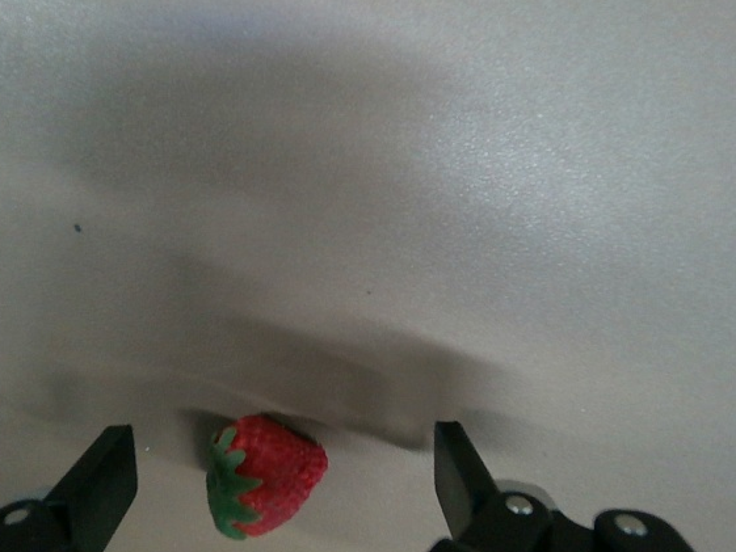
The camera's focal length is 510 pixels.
the strawberry fingertip range = 2.8 cm
